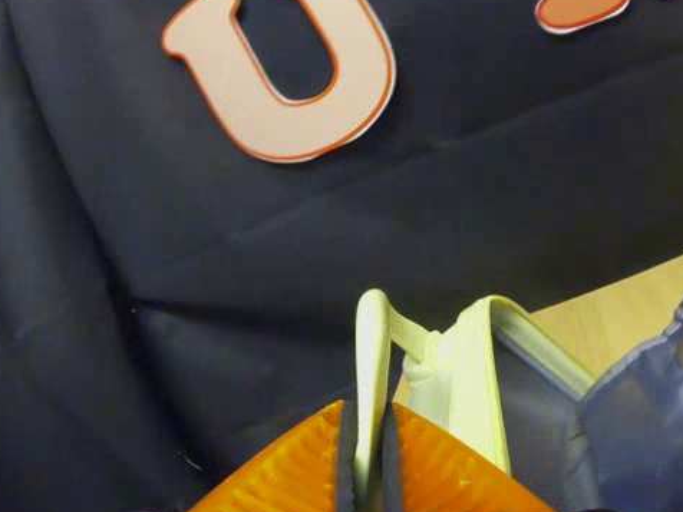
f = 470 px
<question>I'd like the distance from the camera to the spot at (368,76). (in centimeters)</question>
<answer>It's roughly 54.1 cm from the lens.</answer>
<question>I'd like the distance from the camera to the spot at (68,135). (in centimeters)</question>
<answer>It's roughly 69.2 cm from the lens.</answer>
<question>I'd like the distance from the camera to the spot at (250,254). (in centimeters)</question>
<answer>It's roughly 72.4 cm from the lens.</answer>
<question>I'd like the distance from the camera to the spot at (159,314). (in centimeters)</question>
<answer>It's roughly 79.2 cm from the lens.</answer>
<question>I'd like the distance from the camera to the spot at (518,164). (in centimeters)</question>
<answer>It's roughly 55.7 cm from the lens.</answer>
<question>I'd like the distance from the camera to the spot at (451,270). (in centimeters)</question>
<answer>It's roughly 66.6 cm from the lens.</answer>
